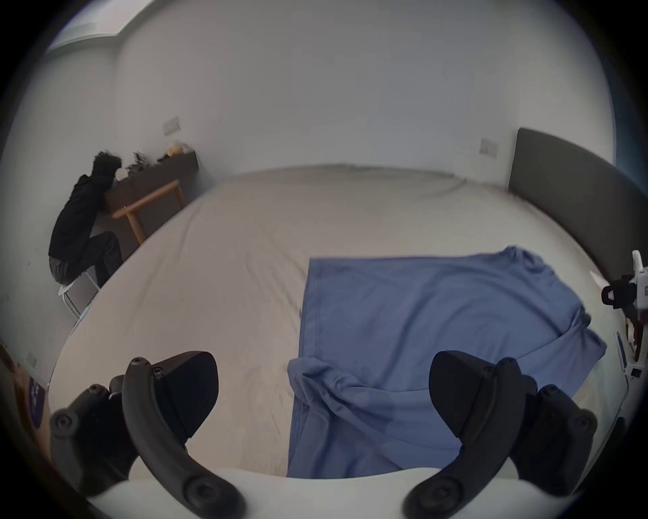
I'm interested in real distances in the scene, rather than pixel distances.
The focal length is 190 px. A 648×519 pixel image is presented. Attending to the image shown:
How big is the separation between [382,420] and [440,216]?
1.850ft

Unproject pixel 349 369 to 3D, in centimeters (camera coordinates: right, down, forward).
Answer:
(3.1, 13.4, 21.1)

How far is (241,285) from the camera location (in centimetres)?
33.0

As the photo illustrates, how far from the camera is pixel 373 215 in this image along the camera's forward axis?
519mm

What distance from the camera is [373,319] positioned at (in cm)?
26.7

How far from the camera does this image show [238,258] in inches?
15.47

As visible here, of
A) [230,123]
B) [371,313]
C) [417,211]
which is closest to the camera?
[371,313]

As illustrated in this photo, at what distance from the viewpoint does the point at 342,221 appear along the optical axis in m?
0.495

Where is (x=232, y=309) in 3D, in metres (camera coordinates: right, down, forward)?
(-0.152, 0.081, 0.287)

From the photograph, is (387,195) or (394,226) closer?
(394,226)

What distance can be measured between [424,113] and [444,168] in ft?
1.211

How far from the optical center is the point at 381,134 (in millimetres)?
914

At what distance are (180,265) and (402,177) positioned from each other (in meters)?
0.968

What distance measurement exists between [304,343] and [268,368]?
5.9cm

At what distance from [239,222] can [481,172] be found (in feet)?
4.835

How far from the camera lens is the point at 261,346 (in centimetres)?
23.8

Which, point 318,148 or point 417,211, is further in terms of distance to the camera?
point 318,148

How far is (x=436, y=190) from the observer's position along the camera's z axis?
72.1cm

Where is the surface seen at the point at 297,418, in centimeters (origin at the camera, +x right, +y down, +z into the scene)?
(-3.0, 17.6, 16.4)

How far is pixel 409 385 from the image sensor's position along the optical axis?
0.185m

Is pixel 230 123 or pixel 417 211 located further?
pixel 230 123

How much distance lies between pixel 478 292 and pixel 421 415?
249 millimetres

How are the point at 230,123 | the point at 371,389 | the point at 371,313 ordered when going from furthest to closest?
the point at 230,123 > the point at 371,313 > the point at 371,389
